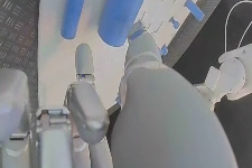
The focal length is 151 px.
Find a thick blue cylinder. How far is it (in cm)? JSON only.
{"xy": [122, 7], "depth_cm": 12.9}
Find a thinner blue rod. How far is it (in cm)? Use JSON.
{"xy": [75, 0], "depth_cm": 10.2}
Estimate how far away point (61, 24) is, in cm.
11.8
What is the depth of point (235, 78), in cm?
32.7
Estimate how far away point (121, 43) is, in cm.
15.8
